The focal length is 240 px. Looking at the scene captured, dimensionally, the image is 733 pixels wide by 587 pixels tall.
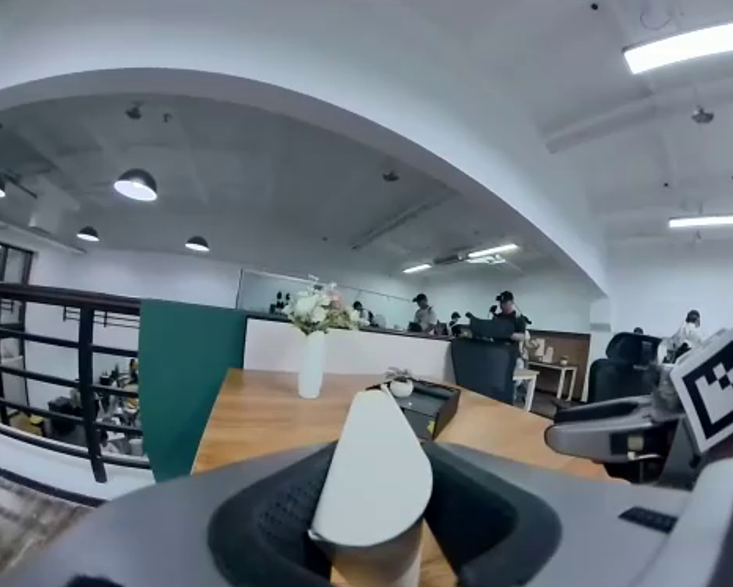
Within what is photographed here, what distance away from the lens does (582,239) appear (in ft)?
8.753

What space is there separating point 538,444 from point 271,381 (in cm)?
83.0

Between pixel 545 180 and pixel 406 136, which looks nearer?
pixel 406 136

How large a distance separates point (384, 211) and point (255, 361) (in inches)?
165.48

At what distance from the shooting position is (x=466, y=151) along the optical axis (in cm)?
161.1

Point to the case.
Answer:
(376, 479)

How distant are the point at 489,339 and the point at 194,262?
223.40 inches

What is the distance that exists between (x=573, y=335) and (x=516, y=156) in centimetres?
388.1

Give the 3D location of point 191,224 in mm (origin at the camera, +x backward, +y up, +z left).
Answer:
(-4502, 1576, 3742)

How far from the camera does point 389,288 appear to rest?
6.100m

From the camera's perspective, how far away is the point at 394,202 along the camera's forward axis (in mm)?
4188

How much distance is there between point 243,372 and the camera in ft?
2.624

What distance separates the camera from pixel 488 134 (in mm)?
1809

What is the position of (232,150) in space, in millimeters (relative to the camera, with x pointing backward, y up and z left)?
(-3008, 2099, 1920)

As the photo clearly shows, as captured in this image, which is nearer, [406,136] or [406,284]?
[406,136]

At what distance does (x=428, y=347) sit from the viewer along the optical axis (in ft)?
4.083

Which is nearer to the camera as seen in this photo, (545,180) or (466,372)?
(466,372)

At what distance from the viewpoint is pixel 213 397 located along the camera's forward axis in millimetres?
822
